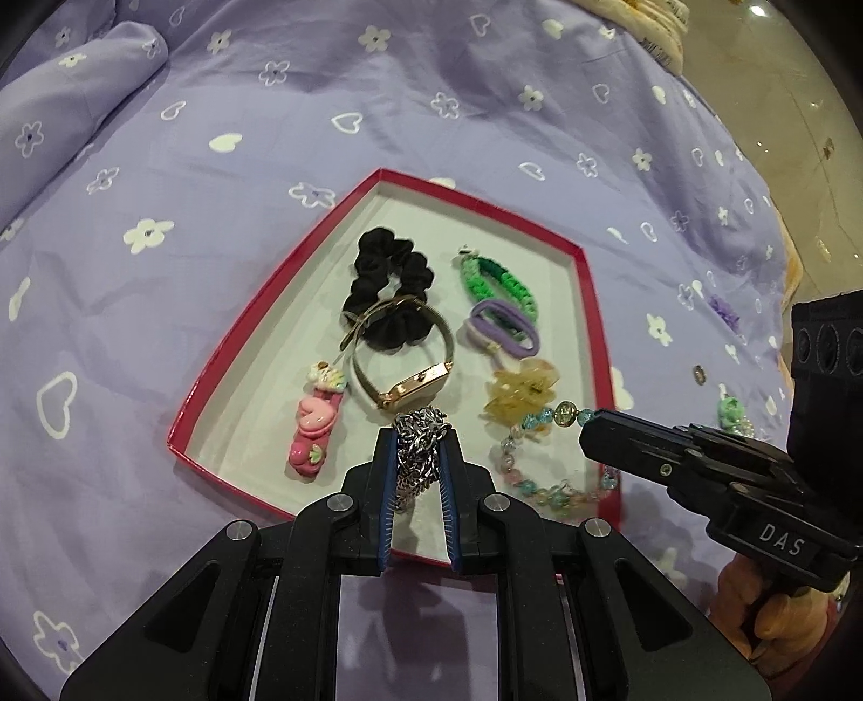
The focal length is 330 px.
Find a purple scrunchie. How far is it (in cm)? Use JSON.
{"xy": [511, 313], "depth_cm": 20.6}
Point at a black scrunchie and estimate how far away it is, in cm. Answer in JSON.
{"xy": [384, 254], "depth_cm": 21.7}
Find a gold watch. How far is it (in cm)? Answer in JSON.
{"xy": [426, 383], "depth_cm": 15.8}
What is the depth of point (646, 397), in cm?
22.9
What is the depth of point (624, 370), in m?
0.238
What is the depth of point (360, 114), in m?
0.319
